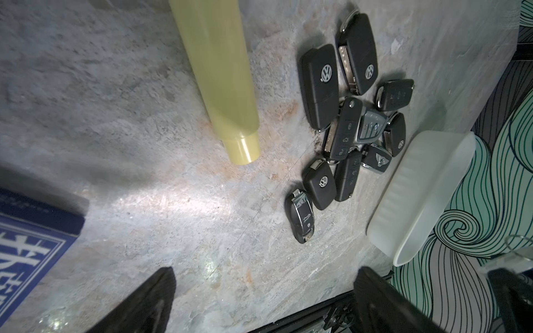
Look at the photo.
Depth-wise, along the approach, the yellow tube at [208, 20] lies in front of the fingers by 4 cm.
From the hand camera's perspective, the yellow tube is offset from the gripper centerline by 11 cm up.
Horizontally, the yellow tube is offset from the gripper to the left.
